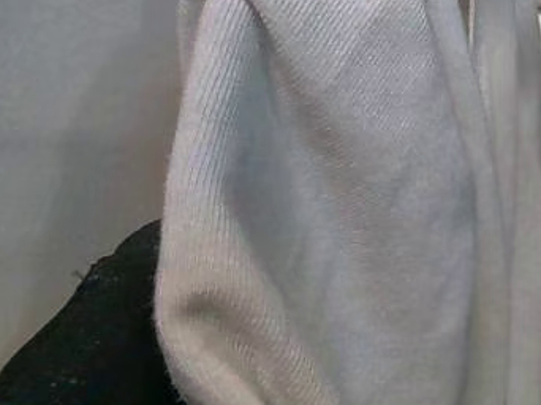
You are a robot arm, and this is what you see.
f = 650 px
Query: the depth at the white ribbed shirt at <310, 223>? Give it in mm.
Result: 95 mm.
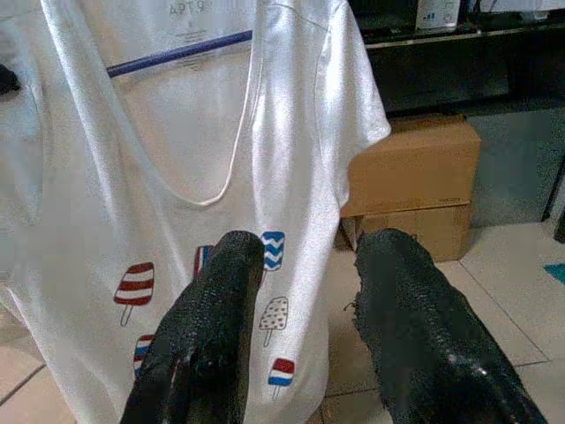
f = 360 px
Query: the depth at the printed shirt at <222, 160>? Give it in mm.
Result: 361 mm.
